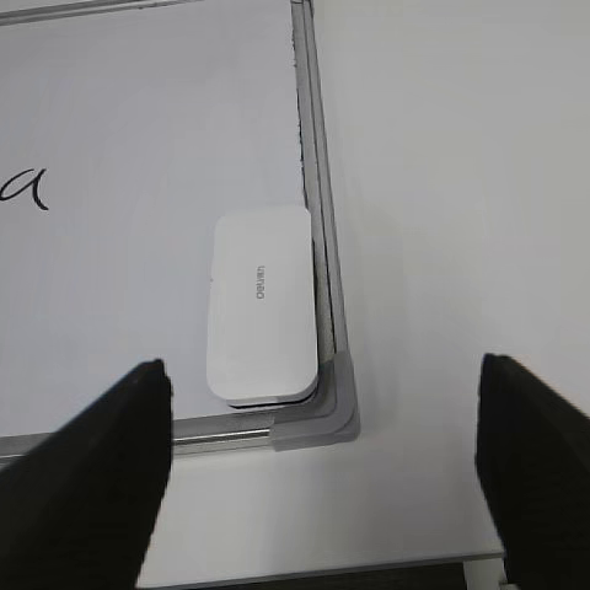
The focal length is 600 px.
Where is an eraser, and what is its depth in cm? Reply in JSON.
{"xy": [261, 306], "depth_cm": 34.4}
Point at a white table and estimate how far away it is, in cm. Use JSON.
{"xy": [509, 184], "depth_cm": 41.7}
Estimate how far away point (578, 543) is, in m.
0.08
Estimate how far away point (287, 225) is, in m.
0.38
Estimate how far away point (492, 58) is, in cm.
49.2
